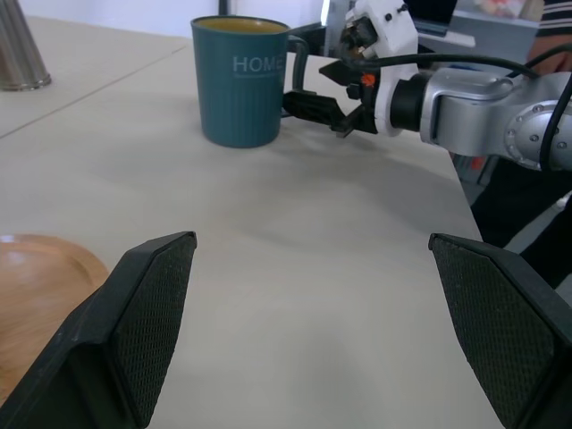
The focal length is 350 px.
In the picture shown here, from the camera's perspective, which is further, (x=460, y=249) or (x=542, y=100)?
(x=542, y=100)

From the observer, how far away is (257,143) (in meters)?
0.33

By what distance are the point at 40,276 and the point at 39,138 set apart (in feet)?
0.65

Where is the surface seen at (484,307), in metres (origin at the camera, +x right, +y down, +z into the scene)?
(0.043, 0.020, 0.075)

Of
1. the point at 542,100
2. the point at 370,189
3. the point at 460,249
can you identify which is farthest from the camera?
the point at 370,189

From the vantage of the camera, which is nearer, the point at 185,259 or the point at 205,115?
the point at 185,259

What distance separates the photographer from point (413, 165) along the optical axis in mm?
329

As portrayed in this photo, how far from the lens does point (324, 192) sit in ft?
0.93

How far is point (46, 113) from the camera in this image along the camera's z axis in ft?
1.19

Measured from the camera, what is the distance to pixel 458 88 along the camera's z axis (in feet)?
0.86

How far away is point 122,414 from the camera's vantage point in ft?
0.21

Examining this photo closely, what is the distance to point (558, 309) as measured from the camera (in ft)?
0.20

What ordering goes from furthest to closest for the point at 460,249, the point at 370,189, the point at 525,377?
1. the point at 370,189
2. the point at 460,249
3. the point at 525,377

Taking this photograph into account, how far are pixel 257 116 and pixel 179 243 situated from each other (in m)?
0.24

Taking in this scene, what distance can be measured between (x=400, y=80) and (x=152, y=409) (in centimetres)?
28.8

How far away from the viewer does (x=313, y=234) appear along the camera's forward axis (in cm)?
24.1

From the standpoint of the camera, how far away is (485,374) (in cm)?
7.4

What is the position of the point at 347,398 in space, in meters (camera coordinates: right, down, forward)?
(0.027, 0.079, 0.152)

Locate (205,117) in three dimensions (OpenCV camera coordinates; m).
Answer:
(-0.074, -0.090, 0.321)

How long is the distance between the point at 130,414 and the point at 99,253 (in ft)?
0.56

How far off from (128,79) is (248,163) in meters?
0.26

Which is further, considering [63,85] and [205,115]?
[63,85]

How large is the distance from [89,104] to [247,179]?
231 mm
